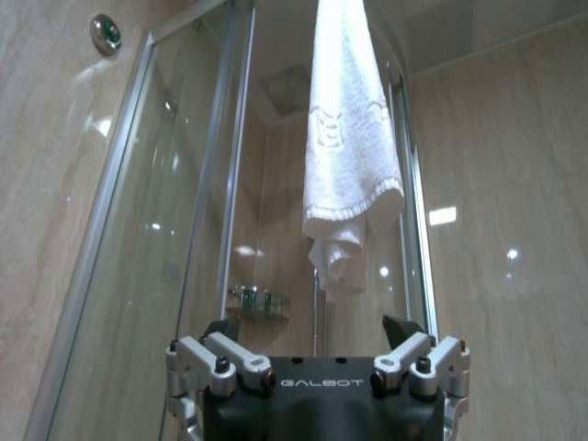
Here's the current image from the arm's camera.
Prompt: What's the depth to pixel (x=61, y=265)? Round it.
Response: ~76 cm

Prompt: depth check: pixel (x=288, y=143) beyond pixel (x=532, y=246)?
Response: Yes

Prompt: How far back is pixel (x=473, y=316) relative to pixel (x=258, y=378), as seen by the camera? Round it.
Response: ~99 cm

